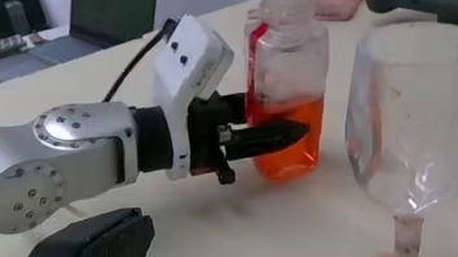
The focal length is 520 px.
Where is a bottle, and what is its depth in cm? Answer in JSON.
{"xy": [286, 39], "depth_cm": 35.3}
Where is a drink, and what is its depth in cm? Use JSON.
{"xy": [283, 166], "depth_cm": 42.6}
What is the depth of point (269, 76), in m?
0.368
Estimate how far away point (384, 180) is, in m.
0.253
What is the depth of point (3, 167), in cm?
29.6
